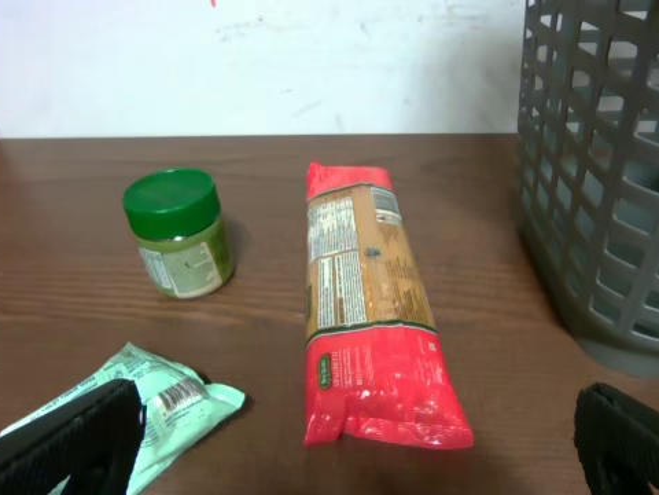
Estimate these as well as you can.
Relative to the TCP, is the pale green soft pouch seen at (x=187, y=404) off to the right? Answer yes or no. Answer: No.
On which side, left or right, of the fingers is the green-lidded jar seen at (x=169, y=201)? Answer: left
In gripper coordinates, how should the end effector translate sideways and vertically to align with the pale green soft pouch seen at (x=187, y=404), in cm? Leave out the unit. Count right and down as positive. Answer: [-9.1, 10.9]
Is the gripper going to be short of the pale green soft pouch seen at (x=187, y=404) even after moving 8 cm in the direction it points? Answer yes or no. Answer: Yes.
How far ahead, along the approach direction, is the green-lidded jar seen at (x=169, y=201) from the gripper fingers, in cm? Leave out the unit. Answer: 22.7
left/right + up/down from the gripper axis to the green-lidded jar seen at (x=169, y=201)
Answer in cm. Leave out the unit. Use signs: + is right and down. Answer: [-13.3, 3.7]
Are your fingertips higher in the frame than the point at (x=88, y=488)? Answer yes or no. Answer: Yes.
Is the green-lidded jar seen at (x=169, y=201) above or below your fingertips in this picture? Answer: Above.
